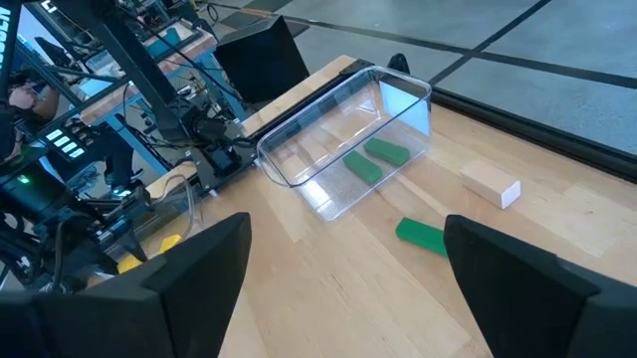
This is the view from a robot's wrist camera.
Suppose the green block located at (x=365, y=169) stays put and the gripper edges left from the camera's view. Does the gap between them shrink?
no
To slide the pale tan wooden block located at (x=488, y=180) away from the green block located at (x=365, y=169), which way do I push it, left or right, from the camera's view?
right
